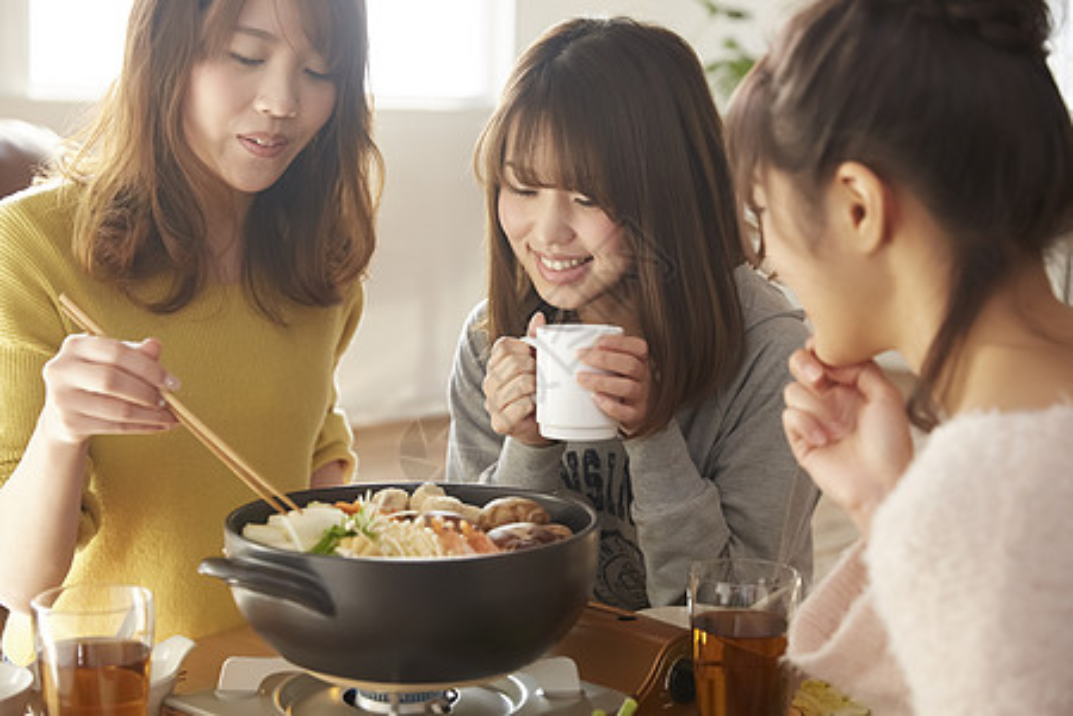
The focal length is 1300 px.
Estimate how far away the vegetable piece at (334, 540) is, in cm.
110.4
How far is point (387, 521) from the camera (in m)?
1.127
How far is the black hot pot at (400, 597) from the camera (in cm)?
99.4
